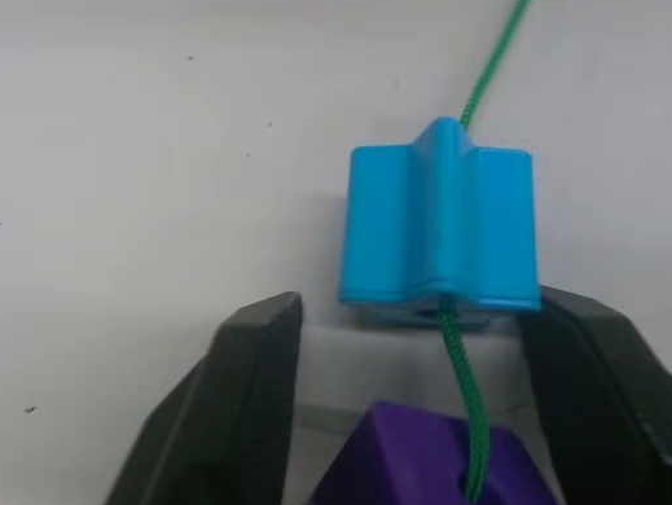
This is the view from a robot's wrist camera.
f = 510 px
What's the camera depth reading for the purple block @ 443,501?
2.6 inches
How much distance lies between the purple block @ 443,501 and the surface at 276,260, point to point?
2.5 inches
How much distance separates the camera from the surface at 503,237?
3.3 inches
